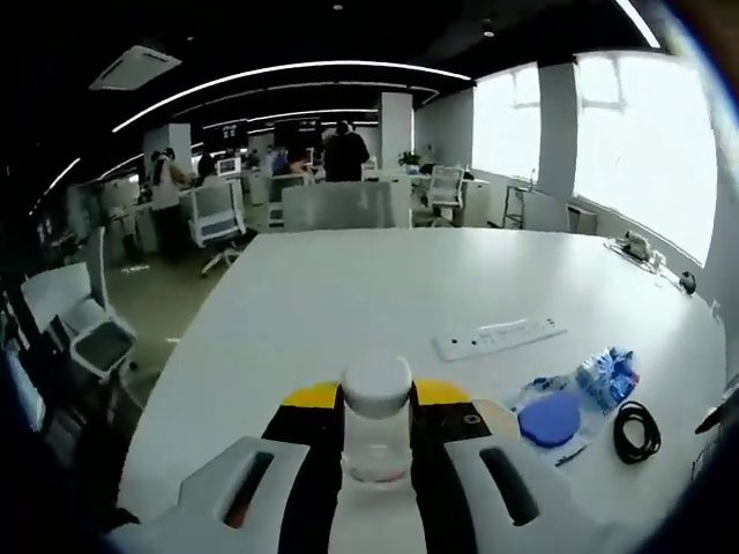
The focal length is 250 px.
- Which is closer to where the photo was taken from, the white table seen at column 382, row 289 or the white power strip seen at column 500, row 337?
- The white power strip
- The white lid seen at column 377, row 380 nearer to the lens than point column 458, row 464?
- No
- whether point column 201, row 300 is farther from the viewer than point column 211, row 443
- Yes
